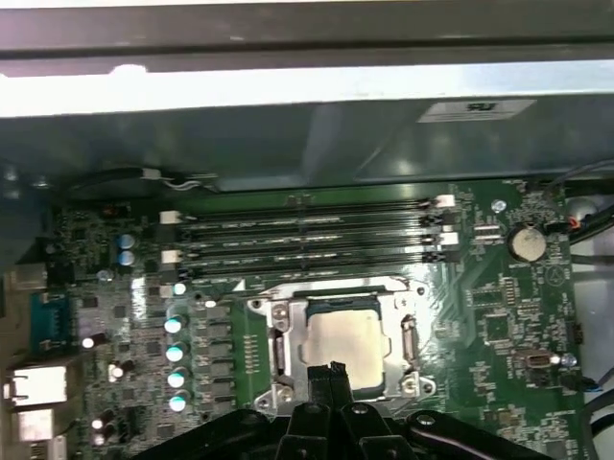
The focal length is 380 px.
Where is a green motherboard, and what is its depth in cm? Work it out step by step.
Position in the image: (205, 301)
Edge pixels: (71, 320), (575, 319)
Size in pixels = √((575 - 71)² + (320 - 319)²) = 504 px
Actual size ≈ 29.0 cm
Depth = focal length · actual size / size in pixels = 380 · 29.0 / 504 = 21.9 cm
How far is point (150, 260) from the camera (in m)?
0.21
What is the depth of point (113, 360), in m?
0.21
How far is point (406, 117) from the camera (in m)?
0.12
